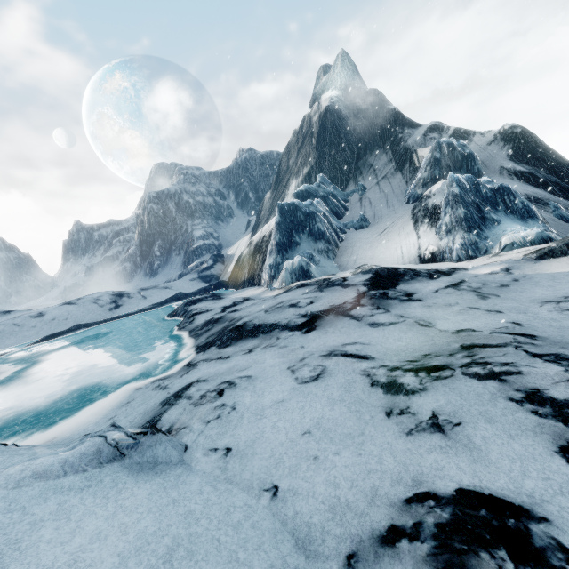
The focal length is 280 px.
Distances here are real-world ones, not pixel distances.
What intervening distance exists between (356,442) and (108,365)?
44.1 feet

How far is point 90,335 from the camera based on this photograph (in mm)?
22500

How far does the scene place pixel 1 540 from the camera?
2930 millimetres

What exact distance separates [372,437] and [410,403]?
907mm

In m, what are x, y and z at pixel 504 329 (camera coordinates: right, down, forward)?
(5.23, 1.07, 6.76)

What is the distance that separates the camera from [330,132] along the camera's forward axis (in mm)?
42000

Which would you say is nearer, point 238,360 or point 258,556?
point 258,556

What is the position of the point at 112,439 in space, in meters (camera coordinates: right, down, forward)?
(-2.83, 2.55, 4.67)

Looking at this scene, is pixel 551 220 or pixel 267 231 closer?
pixel 551 220

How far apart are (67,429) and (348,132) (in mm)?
46214

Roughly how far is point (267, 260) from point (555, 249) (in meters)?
19.6

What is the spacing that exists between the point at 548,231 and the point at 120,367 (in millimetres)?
25114

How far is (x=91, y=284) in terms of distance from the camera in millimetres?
60062

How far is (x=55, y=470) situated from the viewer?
4.09m

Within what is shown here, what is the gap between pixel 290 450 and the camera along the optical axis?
4.27 m

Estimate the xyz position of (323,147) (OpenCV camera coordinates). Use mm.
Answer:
(5612, -19931, 41281)

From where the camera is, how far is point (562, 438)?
3211mm

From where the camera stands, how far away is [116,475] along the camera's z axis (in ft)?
13.3

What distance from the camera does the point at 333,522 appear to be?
296 cm

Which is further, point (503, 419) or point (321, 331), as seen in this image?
point (321, 331)

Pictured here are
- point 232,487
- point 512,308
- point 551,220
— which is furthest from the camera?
point 551,220

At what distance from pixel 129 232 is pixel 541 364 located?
89265 millimetres

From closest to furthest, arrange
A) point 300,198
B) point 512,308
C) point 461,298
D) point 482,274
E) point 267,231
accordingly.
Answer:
point 512,308 → point 461,298 → point 482,274 → point 267,231 → point 300,198
